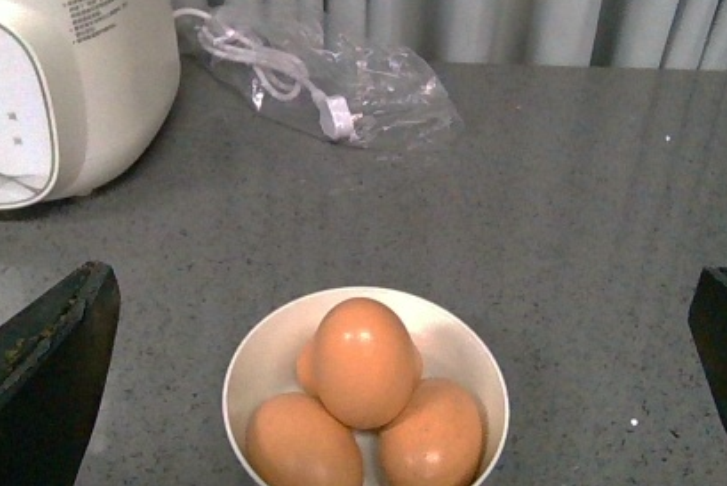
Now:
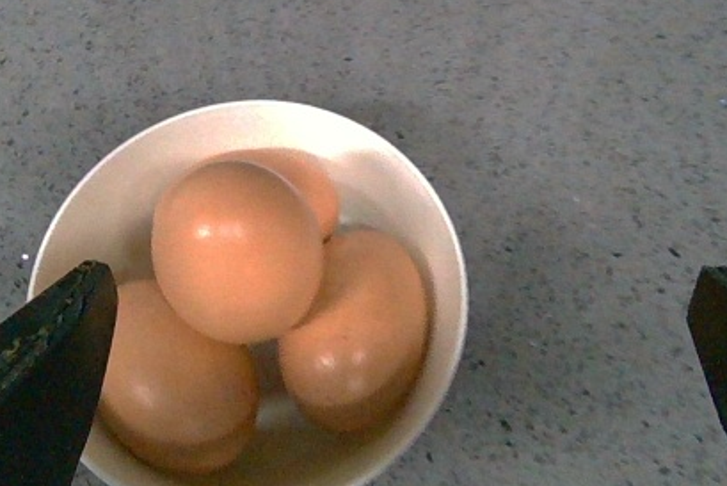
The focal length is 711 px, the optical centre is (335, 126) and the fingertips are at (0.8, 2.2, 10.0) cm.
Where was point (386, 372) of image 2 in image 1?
[451, 463]
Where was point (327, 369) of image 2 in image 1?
[413, 449]
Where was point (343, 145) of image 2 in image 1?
[427, 319]
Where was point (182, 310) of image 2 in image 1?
[321, 396]
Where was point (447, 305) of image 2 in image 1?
[494, 430]
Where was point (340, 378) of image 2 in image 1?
[421, 455]
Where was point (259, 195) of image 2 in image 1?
[380, 318]
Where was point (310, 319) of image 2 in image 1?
[403, 418]
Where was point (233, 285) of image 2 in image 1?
[360, 373]
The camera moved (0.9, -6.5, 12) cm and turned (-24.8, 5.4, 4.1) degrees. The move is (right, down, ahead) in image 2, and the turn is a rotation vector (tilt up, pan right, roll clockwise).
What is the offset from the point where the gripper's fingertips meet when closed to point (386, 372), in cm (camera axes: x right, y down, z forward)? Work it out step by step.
Same point in image 1: (451, 463)
Lens distortion: small
Corrected for the turn = (451, 463) rotated by (24.8, -5.4, -4.1) degrees = (385, 126)
Parallax in y = 126 − 372 = -246 px
Pixels from centre = 126 − 126 = 0 px
Depth = (focal length × move down − pixels from centre × move ahead) ÷ parallax = (711 × (-6.5) − 0 × 12) ÷ (-246) = (-4621.5 − 0) ÷ (-246) = -4621.5 ÷ (-246) = 18.8 cm
Right of the camera = (x − centre x) × depth ÷ focal length = (386 − 335) × 18.8 ÷ 711 = 1.3 cm
Down from the camera = (y − centre y) × depth ÷ focal length = (372 − 126) × 18.8 ÷ 711 = 6.5 cm
Offset = (right, down, depth) − fingertips = (1.3, 6.5, 18.8) − (0.8, 2.2, 10.0) = (0.5, 4.3, 8.8) cm
Between the fingers? no
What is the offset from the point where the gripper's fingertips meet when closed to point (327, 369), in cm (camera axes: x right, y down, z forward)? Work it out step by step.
Same point in image 1: (413, 449)
Lens distortion: small
Corrected for the turn = (413, 449) rotated by (24.8, -5.4, -4.1) degrees = (351, 117)
Parallax in y = 117 − 369 = -252 px
Pixels from centre = 117 − 126 = -9 px
Depth = (focal length × move down − pixels from centre × move ahead) ÷ parallax = (711 × (-6.5) − (-9) × 12) ÷ (-252) = (-4621.5 − (-108)) ÷ (-252) = -4513.5 ÷ (-252) = 17.9 cm
Right of the camera = (x − centre x) × depth ÷ focal length = (327 − 335) × 17.9 ÷ 711 = -0.2 cm
Down from the camera = (y − centre y) × depth ÷ focal length = (369 − 126) × 17.9 ÷ 711 = 6.1 cm
Offset = (right, down, depth) − fingertips = (-0.2, 6.1, 17.9) − (0.8, 2.2, 10.0) = (-1.0, 3.9, 7.9) cm
Between the fingers? no
